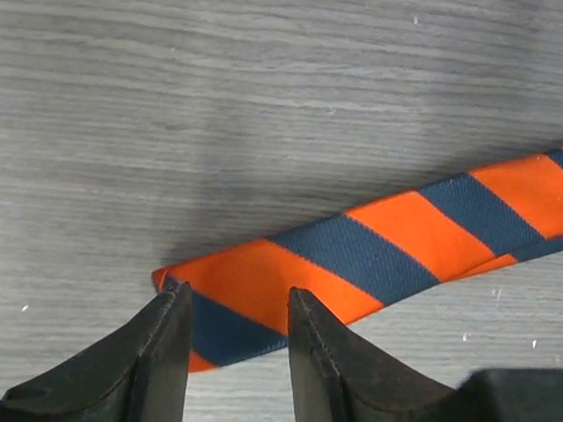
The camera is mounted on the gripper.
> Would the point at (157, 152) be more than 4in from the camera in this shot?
yes
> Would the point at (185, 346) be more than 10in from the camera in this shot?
no
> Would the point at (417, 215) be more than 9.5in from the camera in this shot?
no
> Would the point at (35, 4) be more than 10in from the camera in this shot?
no
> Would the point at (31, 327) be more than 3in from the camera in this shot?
yes
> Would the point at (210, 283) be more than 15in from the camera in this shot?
no
